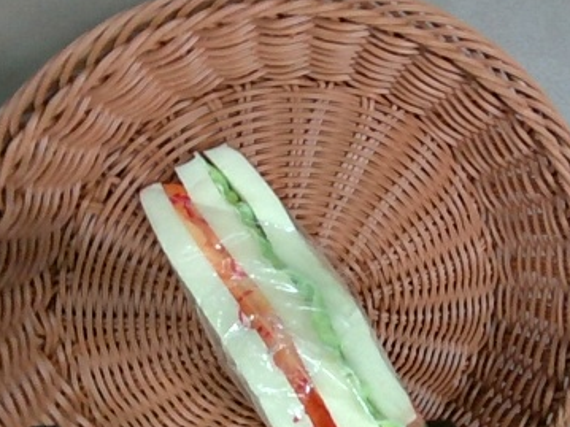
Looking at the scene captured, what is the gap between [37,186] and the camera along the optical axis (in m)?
0.253

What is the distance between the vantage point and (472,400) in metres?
0.325

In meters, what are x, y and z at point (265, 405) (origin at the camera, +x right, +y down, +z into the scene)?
(-0.006, 0.064, 0.206)

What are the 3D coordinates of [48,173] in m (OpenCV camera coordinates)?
(-0.094, -0.016, 0.252)

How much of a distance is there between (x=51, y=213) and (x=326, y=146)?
12.4 cm

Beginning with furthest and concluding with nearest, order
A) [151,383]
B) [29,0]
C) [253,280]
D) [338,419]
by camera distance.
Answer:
[151,383] → [29,0] → [253,280] → [338,419]

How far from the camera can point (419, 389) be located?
1.059 feet

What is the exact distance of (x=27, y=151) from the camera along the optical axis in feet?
0.772

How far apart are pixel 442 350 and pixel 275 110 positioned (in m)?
0.152

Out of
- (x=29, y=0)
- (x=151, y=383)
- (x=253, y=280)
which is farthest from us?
(x=151, y=383)

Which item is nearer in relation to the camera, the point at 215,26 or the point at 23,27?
the point at 215,26

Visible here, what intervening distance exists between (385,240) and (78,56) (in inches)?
6.31

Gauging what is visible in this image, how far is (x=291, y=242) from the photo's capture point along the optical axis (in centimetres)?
24.0

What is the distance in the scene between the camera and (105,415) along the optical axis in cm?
30.8

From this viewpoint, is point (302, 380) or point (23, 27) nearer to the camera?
point (302, 380)

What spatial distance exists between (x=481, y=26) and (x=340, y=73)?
79 millimetres

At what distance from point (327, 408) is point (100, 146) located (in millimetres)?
146

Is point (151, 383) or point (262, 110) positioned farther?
point (151, 383)

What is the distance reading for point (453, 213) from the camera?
0.302 m

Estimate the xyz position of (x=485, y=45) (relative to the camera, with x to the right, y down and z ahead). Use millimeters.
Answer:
(81, -68, 243)

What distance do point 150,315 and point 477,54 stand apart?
18.8 cm

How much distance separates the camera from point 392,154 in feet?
0.958

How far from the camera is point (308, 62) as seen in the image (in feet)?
0.873
